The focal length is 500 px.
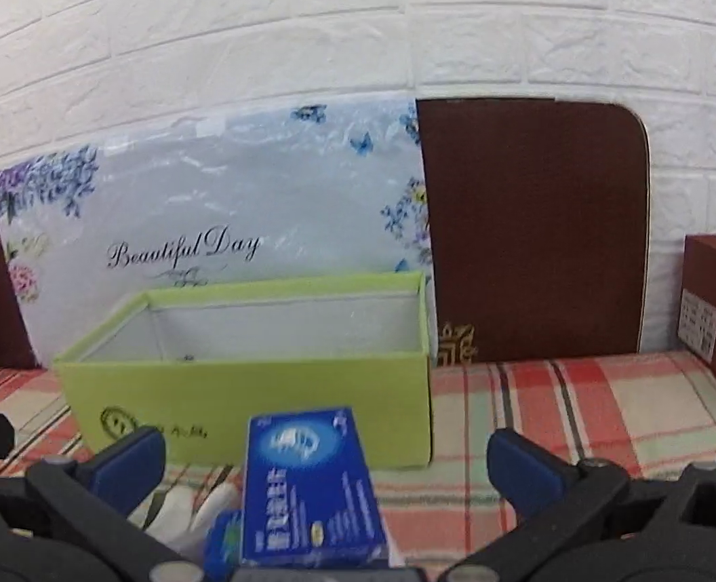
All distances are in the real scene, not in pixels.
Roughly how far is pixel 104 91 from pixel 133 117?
0.050m

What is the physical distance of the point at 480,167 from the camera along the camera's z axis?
420 millimetres

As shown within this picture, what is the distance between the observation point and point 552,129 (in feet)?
1.323

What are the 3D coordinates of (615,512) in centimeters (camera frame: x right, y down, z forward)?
(4.6, 3.8, 7.5)

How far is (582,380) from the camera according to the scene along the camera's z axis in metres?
0.399

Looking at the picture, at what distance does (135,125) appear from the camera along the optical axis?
46.3cm

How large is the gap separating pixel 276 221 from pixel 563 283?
0.270m

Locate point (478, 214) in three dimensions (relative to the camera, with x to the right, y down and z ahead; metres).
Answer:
(0.106, -0.068, 0.432)

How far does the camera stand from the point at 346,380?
1.001 ft

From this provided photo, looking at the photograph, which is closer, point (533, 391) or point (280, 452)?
point (280, 452)

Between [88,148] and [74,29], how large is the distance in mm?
144

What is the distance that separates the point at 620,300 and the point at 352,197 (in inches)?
10.68

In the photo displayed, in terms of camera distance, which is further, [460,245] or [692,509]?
[460,245]

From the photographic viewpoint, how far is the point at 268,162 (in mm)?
438

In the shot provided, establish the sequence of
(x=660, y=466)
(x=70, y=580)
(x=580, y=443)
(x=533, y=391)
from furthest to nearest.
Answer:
(x=533, y=391)
(x=580, y=443)
(x=660, y=466)
(x=70, y=580)

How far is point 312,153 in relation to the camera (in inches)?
16.99

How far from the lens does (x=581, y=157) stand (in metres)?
0.406

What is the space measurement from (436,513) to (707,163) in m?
0.423

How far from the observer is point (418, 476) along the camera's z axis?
0.323 metres

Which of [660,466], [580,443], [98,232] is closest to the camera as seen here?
[660,466]

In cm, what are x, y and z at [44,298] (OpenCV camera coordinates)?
(-36.5, 0.6, 50.8)

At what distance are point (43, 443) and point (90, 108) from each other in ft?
1.138

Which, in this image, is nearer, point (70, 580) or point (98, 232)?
point (70, 580)
